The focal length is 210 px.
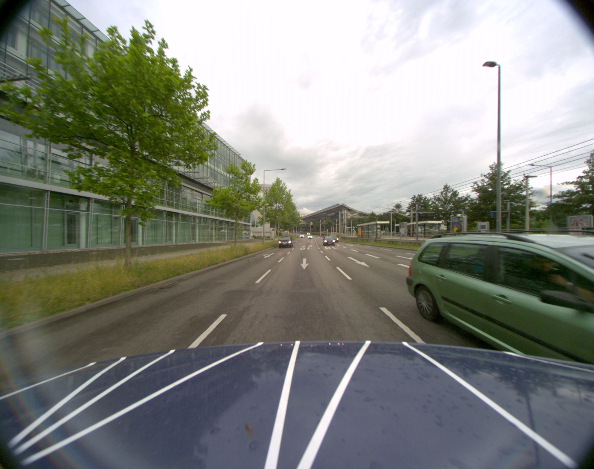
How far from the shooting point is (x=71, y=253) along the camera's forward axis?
1419 cm

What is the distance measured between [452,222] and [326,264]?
1317cm

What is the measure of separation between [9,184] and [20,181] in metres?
0.47

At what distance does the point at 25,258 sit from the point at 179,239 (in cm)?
1460

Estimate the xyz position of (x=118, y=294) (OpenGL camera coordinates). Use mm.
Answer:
(-5065, -1624, -5880)

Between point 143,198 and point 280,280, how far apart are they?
5.53 meters

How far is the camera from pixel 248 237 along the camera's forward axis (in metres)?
52.5

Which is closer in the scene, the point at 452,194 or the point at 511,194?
the point at 511,194

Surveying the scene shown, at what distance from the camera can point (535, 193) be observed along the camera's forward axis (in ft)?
116

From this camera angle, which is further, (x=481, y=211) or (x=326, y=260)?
(x=481, y=211)

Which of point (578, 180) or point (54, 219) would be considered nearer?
point (54, 219)

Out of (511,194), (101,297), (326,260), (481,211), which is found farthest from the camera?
(481,211)

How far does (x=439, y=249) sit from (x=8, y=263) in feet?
58.7

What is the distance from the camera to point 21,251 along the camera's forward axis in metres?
12.9

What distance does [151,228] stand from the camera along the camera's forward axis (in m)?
23.6

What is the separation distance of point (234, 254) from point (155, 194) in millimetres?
7880

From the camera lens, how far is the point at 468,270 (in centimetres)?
307

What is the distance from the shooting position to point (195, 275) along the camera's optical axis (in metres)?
9.40

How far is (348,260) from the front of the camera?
551 inches

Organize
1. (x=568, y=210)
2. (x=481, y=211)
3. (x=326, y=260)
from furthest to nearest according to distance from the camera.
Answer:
(x=481, y=211) → (x=568, y=210) → (x=326, y=260)

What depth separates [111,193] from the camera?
6800 mm

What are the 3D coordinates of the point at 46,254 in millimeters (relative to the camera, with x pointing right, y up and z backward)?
(-15577, -1120, -12927)

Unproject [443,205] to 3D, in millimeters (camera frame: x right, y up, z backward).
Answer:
(33458, 7326, -48064)
